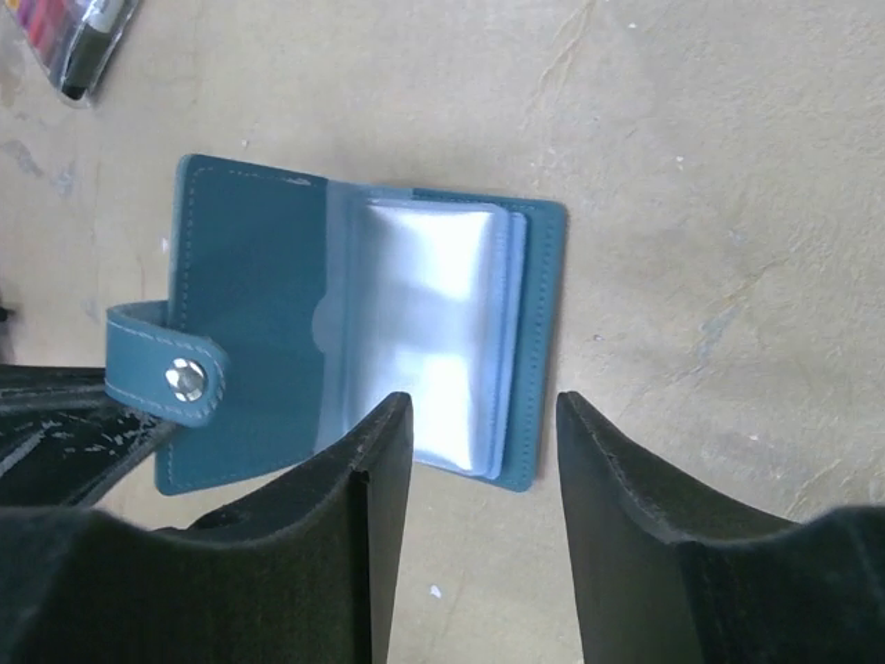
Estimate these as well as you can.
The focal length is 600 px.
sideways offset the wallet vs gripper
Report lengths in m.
It's 0.046 metres left.

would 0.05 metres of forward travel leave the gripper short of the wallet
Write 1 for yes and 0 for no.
1

